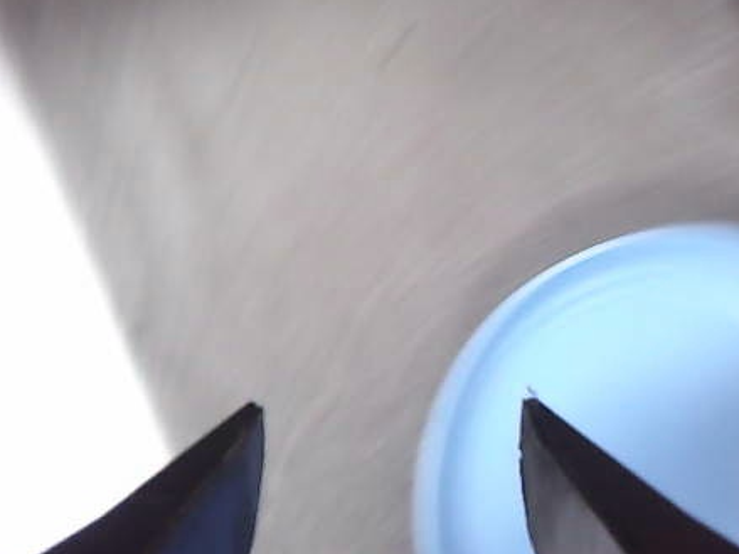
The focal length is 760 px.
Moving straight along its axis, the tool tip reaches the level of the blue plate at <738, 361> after 148 mm.
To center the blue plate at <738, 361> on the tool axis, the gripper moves 130 mm right and 73 mm down.
